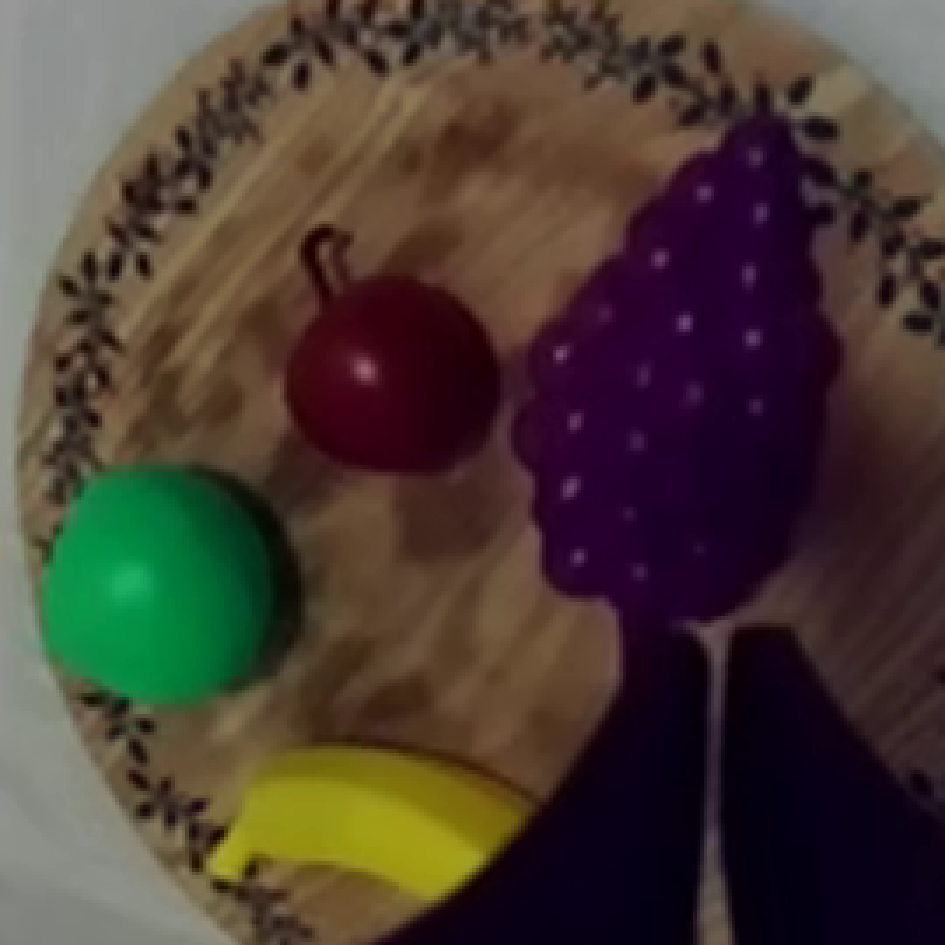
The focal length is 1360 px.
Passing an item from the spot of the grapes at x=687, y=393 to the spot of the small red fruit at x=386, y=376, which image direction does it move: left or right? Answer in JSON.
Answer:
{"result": "left"}
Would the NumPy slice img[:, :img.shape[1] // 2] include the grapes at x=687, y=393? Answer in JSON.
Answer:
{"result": "no"}
